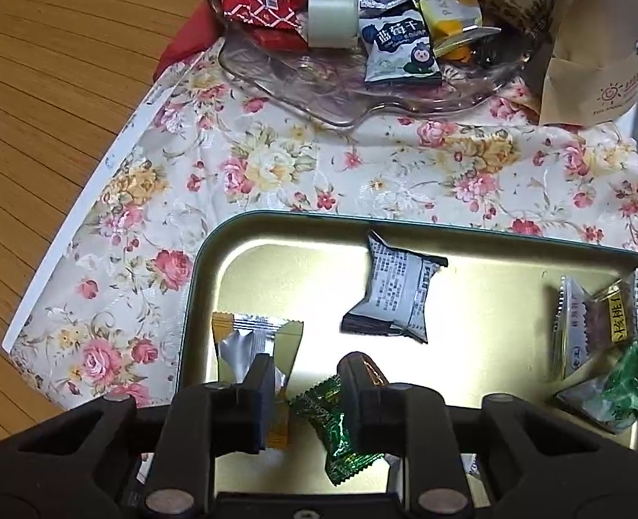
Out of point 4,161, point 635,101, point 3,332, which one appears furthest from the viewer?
point 4,161

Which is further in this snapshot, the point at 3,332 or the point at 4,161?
the point at 4,161

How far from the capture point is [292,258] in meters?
0.28

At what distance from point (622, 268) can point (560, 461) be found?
26.4cm

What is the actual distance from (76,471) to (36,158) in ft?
2.41

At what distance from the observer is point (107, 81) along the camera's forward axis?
0.66 meters

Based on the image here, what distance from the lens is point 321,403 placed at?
0.25 m

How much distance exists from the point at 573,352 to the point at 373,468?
13.9cm

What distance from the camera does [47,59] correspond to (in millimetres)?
677

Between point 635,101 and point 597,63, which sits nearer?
point 597,63

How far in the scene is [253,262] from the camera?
0.916ft

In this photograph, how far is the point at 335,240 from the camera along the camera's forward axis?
11.01 inches

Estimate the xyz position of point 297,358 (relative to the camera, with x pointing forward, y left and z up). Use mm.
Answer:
(267, 13, -58)

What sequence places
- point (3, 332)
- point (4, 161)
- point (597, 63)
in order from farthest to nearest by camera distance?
point (4, 161)
point (3, 332)
point (597, 63)

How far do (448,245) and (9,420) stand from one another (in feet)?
2.13

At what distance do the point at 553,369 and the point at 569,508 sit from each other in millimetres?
241

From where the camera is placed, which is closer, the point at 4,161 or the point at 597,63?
the point at 597,63

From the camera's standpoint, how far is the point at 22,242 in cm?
60.3

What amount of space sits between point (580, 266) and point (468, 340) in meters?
0.09

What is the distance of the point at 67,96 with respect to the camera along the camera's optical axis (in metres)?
0.66

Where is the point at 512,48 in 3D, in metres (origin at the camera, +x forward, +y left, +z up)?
(0.282, -0.137, 0.148)

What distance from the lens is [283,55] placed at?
11.18 inches

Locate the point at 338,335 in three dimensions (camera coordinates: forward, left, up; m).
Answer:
(0.270, -0.011, -0.044)
